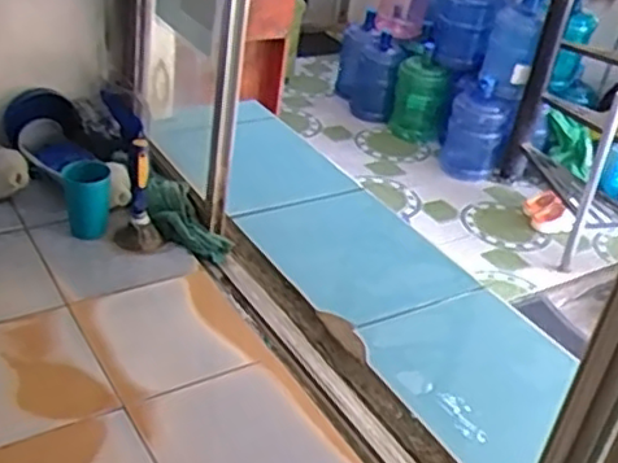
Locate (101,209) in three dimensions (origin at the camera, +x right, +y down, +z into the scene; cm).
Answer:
(-28.8, -3.1, 107.5)

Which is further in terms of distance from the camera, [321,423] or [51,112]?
[51,112]

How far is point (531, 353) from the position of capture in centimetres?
105.3

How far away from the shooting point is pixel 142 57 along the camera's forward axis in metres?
1.232

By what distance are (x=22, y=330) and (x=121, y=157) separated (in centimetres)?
38.3

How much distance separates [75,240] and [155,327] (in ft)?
0.718

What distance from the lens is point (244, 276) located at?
44.04 inches

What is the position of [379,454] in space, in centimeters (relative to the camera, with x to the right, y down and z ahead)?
(8.0, 25.2, 89.4)

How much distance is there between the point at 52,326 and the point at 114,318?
0.272 feet

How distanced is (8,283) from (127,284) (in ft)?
0.513

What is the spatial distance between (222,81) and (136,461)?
48.1 centimetres

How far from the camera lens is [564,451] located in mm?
646

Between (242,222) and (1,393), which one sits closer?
(1,393)

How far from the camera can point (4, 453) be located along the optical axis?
0.799m

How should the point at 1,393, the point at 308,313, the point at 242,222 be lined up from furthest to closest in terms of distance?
the point at 242,222 → the point at 308,313 → the point at 1,393

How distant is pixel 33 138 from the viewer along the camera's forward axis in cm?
125.3

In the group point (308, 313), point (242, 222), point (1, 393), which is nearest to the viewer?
point (1, 393)

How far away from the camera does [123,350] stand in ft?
3.157

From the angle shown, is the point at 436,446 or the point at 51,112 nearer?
the point at 436,446

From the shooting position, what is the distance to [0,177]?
1.155 metres

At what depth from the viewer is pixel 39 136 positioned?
1255 millimetres

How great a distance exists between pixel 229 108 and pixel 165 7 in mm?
220

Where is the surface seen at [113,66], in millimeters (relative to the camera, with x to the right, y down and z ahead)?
(-328, -277, 1293)
